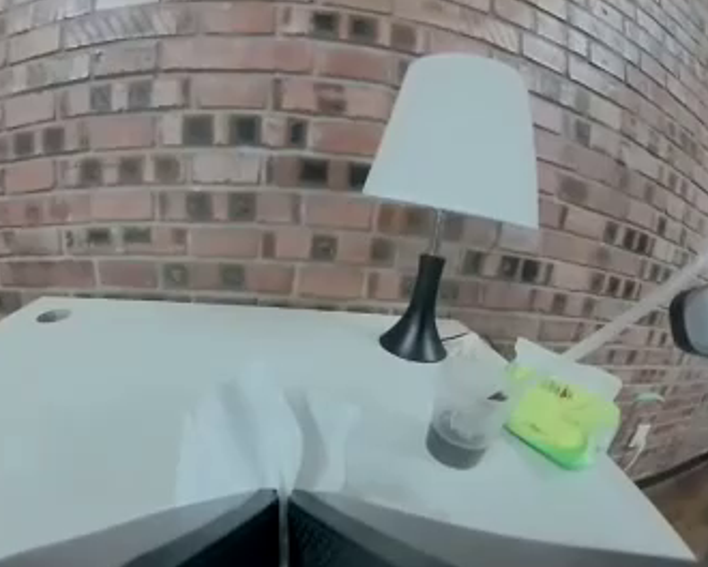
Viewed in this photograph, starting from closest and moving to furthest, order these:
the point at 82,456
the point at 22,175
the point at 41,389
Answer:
the point at 82,456
the point at 41,389
the point at 22,175

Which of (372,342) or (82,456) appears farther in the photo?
(372,342)

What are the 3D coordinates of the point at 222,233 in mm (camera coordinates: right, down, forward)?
(-212, -87, 500)

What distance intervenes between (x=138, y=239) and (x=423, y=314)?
1.531 ft

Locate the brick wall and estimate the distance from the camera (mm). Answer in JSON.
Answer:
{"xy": [129, 65], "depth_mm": 392}

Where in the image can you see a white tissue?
[271,426]

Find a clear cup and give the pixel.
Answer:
[464,422]

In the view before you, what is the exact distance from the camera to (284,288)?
55.0 centimetres

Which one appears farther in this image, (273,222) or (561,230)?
(561,230)

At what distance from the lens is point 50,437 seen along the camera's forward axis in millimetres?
172

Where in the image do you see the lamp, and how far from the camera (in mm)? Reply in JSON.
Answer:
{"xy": [445, 147], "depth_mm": 322}

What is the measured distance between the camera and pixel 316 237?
53.9 cm

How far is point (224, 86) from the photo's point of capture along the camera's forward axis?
0.44 metres

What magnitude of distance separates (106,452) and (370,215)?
1.617ft

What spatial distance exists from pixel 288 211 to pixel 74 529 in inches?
19.21

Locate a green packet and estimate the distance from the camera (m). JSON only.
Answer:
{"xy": [561, 417], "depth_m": 0.287}

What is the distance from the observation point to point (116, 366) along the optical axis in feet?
0.95

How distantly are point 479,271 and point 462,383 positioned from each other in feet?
1.39

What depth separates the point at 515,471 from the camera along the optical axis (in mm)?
250

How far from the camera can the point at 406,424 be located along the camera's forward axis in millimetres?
294

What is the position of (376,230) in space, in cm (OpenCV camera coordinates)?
(3.9, -8.9, 56.1)

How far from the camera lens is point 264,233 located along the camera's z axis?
51.7 cm
